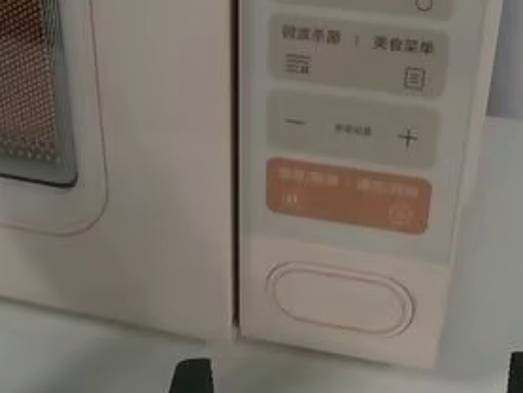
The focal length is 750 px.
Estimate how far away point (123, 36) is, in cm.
25.7
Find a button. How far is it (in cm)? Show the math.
Position in the image: (333, 297)
Edge pixels: (269, 286), (412, 311)
Size in the image = sqrt((412 - 269)^2 + (311 - 286)^2) = 145 px
True size ≈ 5.6 cm
Depth = focal length * true size / size in the image = 750 * 5.6 / 145 = 29.0 cm
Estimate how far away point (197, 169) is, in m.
0.273
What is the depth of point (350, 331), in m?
0.291
